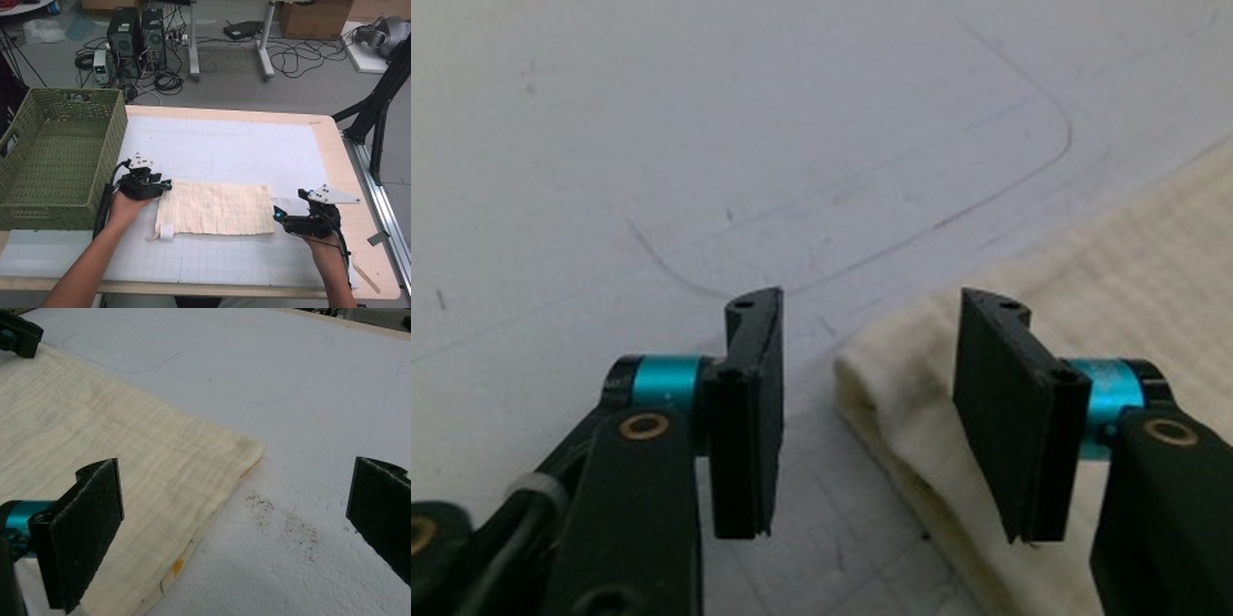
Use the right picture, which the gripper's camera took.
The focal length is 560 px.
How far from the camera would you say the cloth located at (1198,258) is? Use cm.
approx. 15.6 centimeters
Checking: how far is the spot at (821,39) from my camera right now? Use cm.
approx. 19.0 centimeters
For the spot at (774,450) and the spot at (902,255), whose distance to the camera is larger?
the spot at (902,255)
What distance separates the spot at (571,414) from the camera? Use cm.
approx. 10.8 centimeters
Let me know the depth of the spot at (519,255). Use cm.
approx. 12.6 centimeters
